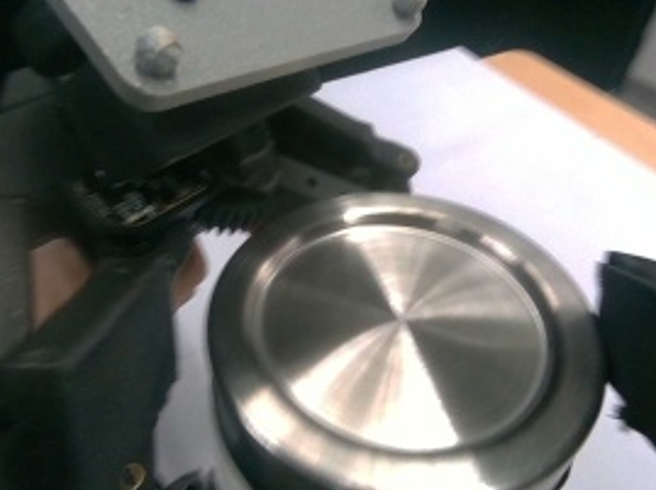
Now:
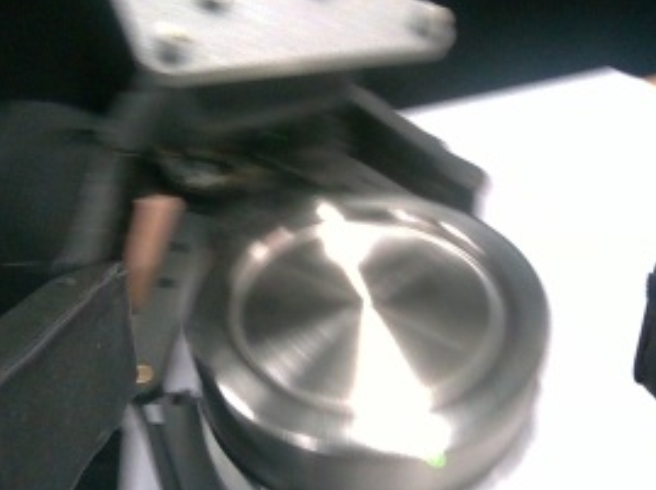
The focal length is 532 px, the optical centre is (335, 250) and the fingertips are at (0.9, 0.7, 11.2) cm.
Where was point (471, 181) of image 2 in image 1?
[407, 165]
